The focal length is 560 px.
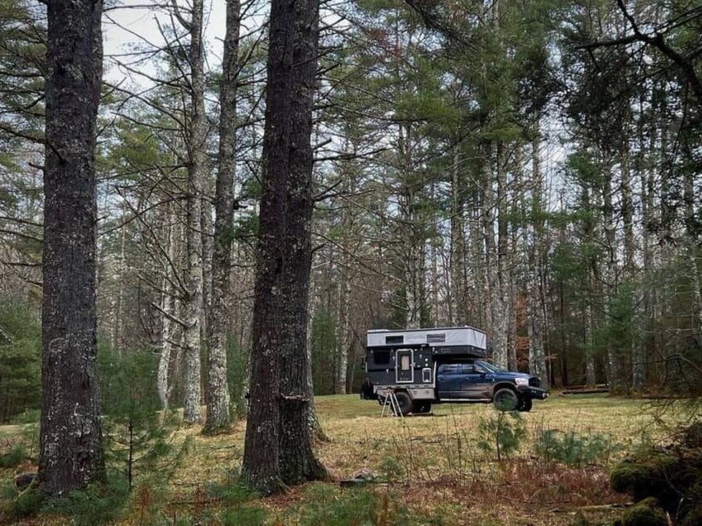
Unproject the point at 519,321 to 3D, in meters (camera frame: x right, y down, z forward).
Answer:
(10.18, 3.55, 33.24)

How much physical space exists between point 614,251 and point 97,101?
19.6 meters

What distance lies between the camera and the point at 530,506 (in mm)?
4020

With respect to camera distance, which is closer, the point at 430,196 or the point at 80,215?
the point at 80,215

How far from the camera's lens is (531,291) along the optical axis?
2906 cm

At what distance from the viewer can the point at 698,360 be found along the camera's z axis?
146 inches

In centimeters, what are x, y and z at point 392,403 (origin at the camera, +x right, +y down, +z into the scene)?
(107, 355, 1410)

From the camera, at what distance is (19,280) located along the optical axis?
19.5 meters

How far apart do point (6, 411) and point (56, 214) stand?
1807 cm

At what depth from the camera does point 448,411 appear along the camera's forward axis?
15456 mm

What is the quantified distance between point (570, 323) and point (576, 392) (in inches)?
294

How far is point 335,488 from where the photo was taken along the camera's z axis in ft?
14.9

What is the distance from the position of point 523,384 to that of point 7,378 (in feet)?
52.7

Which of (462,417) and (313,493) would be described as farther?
(462,417)

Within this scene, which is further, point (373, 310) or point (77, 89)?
point (373, 310)

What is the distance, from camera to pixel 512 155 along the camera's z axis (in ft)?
76.0

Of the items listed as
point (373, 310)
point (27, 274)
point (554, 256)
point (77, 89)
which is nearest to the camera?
point (77, 89)

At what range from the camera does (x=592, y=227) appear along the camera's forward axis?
80.9ft

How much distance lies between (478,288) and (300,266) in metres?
21.1

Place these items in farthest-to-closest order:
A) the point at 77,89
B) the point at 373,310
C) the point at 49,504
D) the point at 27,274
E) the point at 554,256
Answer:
the point at 373,310 → the point at 554,256 → the point at 27,274 → the point at 77,89 → the point at 49,504

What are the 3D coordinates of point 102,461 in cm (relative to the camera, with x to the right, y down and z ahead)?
(-201, 161, 461)

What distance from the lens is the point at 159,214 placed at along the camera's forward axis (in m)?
25.5

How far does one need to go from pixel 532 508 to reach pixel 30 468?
238 inches
